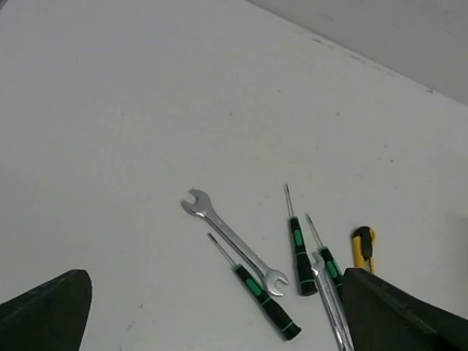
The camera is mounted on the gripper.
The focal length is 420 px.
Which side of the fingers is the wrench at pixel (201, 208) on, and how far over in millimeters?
28 millimeters to the left.
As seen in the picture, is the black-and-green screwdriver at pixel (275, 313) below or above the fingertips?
Below.
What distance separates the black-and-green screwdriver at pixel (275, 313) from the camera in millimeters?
445 millimeters.
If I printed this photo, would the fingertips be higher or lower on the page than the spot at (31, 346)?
Higher.
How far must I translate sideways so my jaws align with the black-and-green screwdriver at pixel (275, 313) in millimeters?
52 millimeters to the right.
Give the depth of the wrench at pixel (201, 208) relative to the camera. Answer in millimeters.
476 millimeters.
